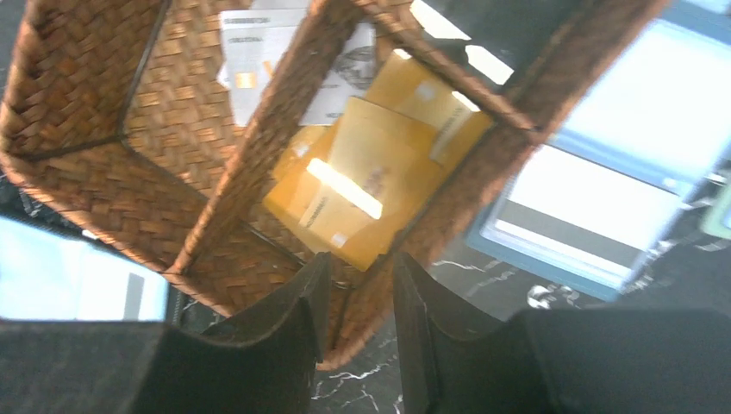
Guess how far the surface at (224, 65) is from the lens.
About 21.6 centimeters.
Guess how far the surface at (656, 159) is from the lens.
About 20.0 centimeters.
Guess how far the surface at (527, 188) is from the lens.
About 21.1 centimeters.
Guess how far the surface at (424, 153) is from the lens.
About 21.6 centimeters.
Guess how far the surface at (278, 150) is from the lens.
About 21.3 centimeters.
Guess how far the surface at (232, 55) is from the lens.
About 21.1 centimeters.
